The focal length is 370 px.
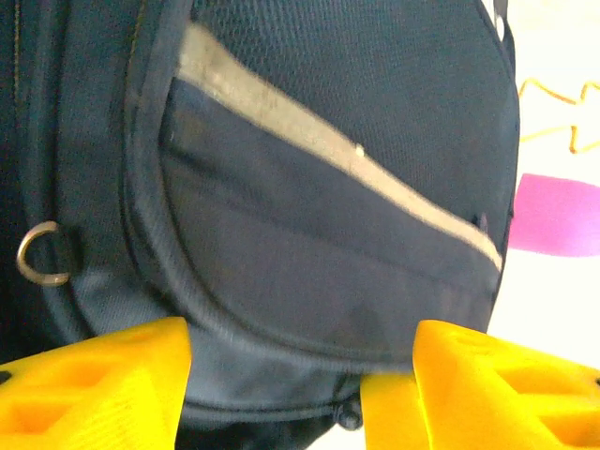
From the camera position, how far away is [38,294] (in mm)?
91

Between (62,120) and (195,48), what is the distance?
1.36 inches

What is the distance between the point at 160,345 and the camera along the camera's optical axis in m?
0.077

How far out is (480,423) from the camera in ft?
0.202

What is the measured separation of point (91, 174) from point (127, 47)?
0.030 metres

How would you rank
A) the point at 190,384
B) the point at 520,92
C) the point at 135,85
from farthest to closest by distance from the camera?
the point at 520,92
the point at 190,384
the point at 135,85

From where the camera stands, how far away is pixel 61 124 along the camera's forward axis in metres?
0.083

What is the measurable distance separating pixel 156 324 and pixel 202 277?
0.015 m

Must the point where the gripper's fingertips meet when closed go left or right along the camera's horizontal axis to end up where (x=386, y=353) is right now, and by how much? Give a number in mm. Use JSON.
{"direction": "right", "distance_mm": 30}

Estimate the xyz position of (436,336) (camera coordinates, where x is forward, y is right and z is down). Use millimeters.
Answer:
(80, 30, 25)

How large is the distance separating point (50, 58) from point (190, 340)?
74mm

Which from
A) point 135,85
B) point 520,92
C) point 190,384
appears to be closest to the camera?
point 135,85

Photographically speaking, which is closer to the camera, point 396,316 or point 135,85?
point 135,85

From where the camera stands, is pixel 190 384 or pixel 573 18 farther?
pixel 573 18

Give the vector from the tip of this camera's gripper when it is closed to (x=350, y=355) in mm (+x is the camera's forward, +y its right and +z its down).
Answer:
(24, 16, 13)

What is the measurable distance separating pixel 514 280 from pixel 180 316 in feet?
1.240

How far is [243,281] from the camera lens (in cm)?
9.6

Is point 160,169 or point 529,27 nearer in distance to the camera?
point 160,169

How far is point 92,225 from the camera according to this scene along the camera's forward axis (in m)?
0.088

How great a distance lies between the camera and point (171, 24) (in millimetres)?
76

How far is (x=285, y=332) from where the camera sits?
0.103m

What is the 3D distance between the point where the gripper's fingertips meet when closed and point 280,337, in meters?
0.009

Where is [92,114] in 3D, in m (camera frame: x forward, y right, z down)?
(0.082, -0.046, -0.024)

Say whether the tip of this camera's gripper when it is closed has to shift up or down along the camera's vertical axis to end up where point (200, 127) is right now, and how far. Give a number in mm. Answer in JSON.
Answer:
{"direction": "up", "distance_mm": 51}

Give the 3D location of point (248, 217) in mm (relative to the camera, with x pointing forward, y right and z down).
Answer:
(98, -13, -2)

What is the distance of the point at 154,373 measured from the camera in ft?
0.242

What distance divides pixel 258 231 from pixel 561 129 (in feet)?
1.322
